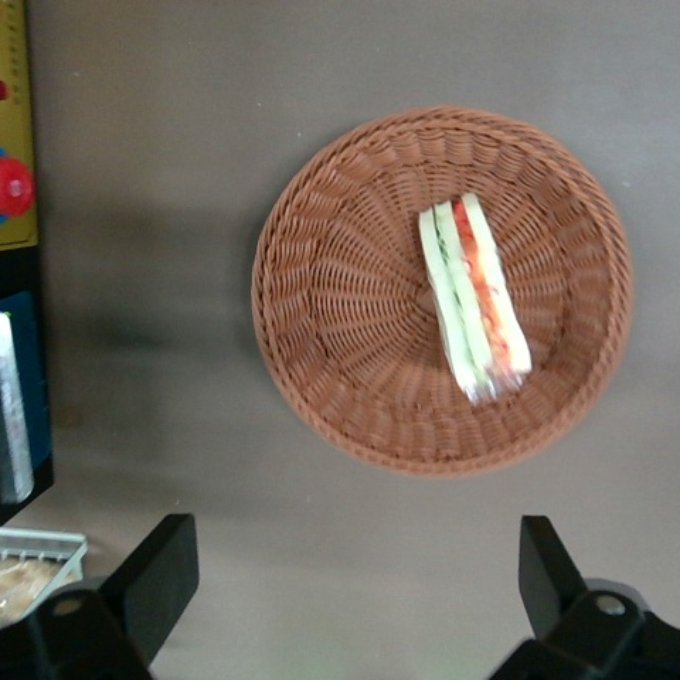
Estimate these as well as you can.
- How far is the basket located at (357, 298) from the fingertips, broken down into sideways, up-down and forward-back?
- 1.0 in to the left, 1.7 in up and 12.4 in forward.
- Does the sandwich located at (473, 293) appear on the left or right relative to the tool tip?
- Right, as far as I can tell.
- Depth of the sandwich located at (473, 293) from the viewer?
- The camera is 15.1 in from the sandwich located at (473, 293).
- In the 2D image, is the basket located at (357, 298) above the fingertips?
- Yes.
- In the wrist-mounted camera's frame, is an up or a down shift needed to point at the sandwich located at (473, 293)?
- The answer is up.
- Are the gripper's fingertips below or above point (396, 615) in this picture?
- In the picture, the gripper's fingertips are above point (396, 615).
